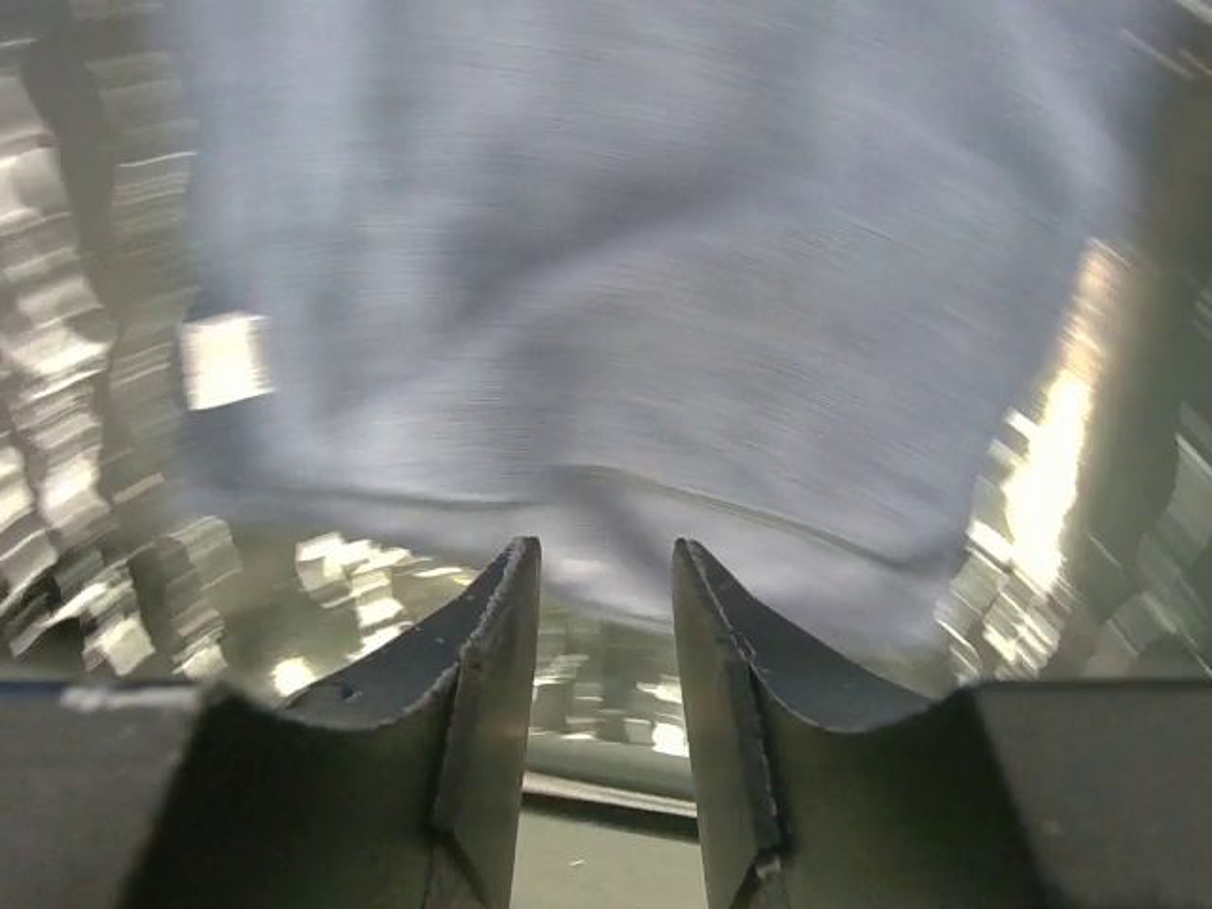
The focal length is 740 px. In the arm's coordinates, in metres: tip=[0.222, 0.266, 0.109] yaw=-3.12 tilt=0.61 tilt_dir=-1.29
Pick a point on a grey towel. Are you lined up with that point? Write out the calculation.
Grey towel: at (612, 279)
Where the gripper would land if it went straight down: (662, 437)
Error right in the picture ≈ -0.016 m
Error up in the picture ≈ 0.051 m
Picture right, in the arm's axes = (cos(yaw), sin(yaw)) = (cos(-3.12), sin(-3.12)) = (-1.000, -0.022)
Picture up, in the arm's axes = (-sin(yaw), cos(yaw)) = (0.022, -1.000)
Move = error right * picture right + error up * picture up = -0.016 * (-1.000, -0.022) + 0.051 * (0.022, -1.000) = (0.017, -0.051) m
Goal = tip + move = (0.222, 0.266) + (0.017, -0.051) = (0.239, 0.215) m
Distance to move = sqrt(0.017^2 + (-0.051)^2) = 0.054 m
Lined up (within 0.02 m)? 0.054 >= 0.02, so no
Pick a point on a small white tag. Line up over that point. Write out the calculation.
Small white tag: at (220, 349)
Where the gripper would land if it went straight down: (662, 437)
Error right in the picture ≈ -0.154 m
Error up in the picture ≈ 0.027 m
Picture right, in the arm's axes = (cos(yaw), sin(yaw)) = (cos(-3.12), sin(-3.12)) = (-1.000, -0.022)
Picture up, in the arm's axes = (-sin(yaw), cos(yaw)) = (0.022, -1.000)
Move = error right * picture right + error up * picture up = -0.154 * (-1.000, -0.022) + 0.027 * (0.022, -1.000) = (0.155, -0.024) m
Goal = tip + move = (0.222, 0.266) + (0.155, -0.024) = (0.377, 0.242) m
Distance to move = sqrt(0.155^2 + (-0.024)^2) = 0.157 m
Lined up to begin with (within 0.02 m)? 0.157 >= 0.02, so no
